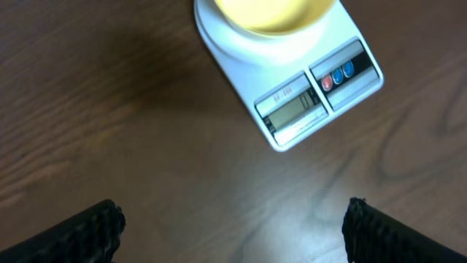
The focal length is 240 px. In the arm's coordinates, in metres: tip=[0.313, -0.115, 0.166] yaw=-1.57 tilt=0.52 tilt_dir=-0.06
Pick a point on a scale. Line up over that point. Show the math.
Scale: pixel (302, 76)
Spot straight below the gripper: (229, 171)
Gap right in the image ≈ 0.079 m
Gap up in the image ≈ 0.106 m
Image right, in the arm's axes = (cos(yaw), sin(yaw)) = (cos(-1.57), sin(-1.57)) = (0.001, -1.000)
Image up, in the arm's axes = (-sin(yaw), cos(yaw)) = (1.000, 0.001)
Move = gap right × image right + gap up × image up = 0.079 × (0.001, -1.000) + 0.106 × (1.000, 0.001) = (0.106, -0.079) m
New position = tip + move = (0.313, -0.115) + (0.106, -0.079) = (0.419, -0.194) m
Distance to move = √(0.106² + (-0.079)²) = 0.132 m
Lined up to begin with (within 0.02 m)? 0.132 ≥ 0.02, so no
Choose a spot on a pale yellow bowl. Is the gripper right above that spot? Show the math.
Pale yellow bowl: pixel (270, 17)
Spot straight below the gripper: (229, 171)
Gap right in the image ≈ 0.040 m
Gap up in the image ≈ 0.159 m
Image right, in the arm's axes = (cos(yaw), sin(yaw)) = (cos(-1.57), sin(-1.57)) = (0.001, -1.000)
Image up, in the arm's axes = (-sin(yaw), cos(yaw)) = (1.000, 0.001)
Move = gap right × image right + gap up × image up = 0.040 × (0.001, -1.000) + 0.159 × (1.000, 0.001) = (0.159, -0.040) m
New position = tip + move = (0.313, -0.115) + (0.159, -0.040) = (0.472, -0.155) m
Distance to move = √(0.159² + (-0.040)²) = 0.164 m
Lined up (within 0.02 m)? 0.164 ≥ 0.02, so no
